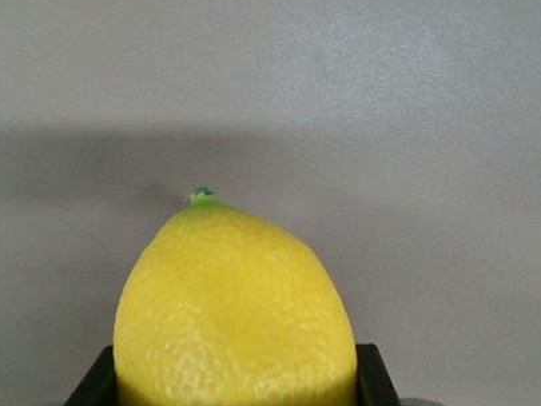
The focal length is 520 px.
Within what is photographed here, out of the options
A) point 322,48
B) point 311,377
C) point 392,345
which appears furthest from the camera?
point 392,345

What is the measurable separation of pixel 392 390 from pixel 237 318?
0.138ft

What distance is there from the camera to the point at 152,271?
0.452ft

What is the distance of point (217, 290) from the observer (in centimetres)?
12.8

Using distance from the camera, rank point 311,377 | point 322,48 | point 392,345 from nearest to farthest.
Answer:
point 311,377 < point 322,48 < point 392,345

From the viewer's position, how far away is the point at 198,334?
0.123m

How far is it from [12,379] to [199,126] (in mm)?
137

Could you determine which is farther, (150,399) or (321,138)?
(321,138)

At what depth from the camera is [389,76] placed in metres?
0.206

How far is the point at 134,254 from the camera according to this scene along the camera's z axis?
0.715ft

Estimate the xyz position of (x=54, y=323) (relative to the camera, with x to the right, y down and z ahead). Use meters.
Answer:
(-0.092, 0.051, 0.223)

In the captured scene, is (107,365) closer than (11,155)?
Yes

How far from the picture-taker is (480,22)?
0.663 ft

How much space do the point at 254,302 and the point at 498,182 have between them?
0.136 m

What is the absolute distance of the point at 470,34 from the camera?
203 millimetres

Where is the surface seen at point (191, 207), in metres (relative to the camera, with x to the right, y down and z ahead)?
(-0.024, 0.001, 0.158)

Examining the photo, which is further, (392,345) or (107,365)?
(392,345)

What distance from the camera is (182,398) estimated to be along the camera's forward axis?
4.77 inches

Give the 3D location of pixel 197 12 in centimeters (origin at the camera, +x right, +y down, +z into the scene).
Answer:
(-2.9, -7.5, 20.1)

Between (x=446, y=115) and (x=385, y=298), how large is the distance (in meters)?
0.081

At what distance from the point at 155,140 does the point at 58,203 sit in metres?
0.048

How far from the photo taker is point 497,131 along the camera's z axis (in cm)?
21.0

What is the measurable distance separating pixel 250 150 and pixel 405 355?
0.111 meters
